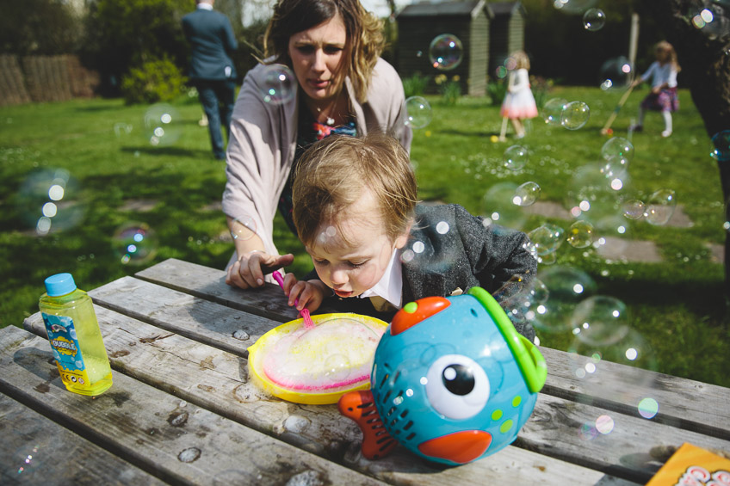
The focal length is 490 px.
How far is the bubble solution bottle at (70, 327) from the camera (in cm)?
119.7
